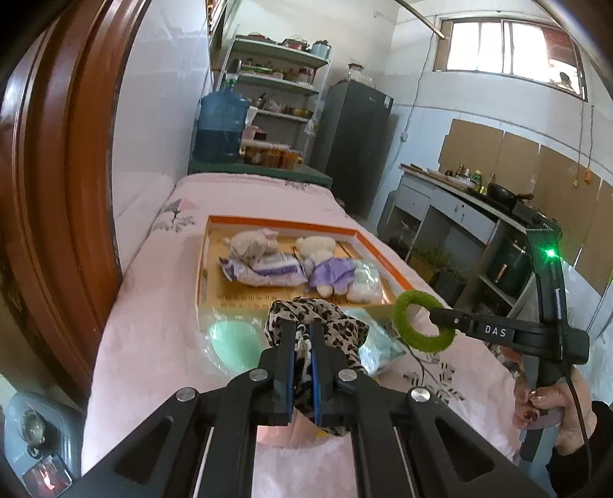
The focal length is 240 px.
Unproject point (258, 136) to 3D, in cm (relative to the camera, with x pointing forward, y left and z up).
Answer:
(196.2, 43.9, 124.5)

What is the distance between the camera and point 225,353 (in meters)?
0.174

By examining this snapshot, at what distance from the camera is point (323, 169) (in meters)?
2.197

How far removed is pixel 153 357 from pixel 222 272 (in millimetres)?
152

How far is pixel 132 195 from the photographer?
280mm

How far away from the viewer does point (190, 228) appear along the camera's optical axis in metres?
0.386

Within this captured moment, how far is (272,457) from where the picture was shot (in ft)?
0.415

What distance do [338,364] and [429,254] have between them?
1597 mm

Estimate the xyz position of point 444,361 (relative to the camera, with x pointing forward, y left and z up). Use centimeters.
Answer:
(25.1, -18.4, -12.3)

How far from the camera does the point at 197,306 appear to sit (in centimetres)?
19.8

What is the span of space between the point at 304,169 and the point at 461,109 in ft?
5.241

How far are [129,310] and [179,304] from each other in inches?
2.43

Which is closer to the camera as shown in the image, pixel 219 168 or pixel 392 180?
pixel 219 168

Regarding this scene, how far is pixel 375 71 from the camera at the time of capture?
2.058 m

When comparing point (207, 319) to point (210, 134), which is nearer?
point (207, 319)

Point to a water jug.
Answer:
(222, 130)

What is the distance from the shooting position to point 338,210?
0.721 metres

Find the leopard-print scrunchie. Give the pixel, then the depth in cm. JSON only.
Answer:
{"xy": [341, 335], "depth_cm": 13.1}

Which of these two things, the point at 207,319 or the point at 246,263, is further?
the point at 246,263
